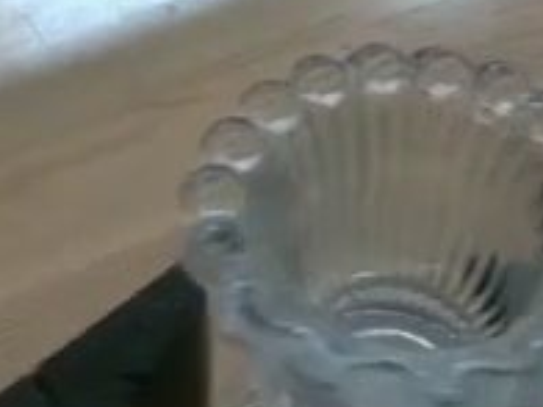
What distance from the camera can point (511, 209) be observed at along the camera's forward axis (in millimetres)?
88

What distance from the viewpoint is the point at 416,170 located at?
0.093m

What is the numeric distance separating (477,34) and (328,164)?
16.1 centimetres

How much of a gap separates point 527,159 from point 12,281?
0.434 feet

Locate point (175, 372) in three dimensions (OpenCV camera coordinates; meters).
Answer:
(-0.009, 0.015, 0.083)

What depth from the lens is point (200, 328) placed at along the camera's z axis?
0.299ft

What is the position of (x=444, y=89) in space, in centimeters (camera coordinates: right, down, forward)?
(1.7, -1.1, 8.8)

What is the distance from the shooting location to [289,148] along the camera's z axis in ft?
0.291

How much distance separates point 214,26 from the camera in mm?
243

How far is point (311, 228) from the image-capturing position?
96mm

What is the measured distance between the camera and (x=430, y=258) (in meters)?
0.100

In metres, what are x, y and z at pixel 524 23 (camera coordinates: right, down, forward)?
(0.069, -0.049, 0.243)

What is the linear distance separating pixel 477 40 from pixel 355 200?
0.155 meters

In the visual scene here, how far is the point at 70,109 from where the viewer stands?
0.728ft

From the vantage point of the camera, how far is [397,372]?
0.074 meters

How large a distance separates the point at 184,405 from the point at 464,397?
0.028 m
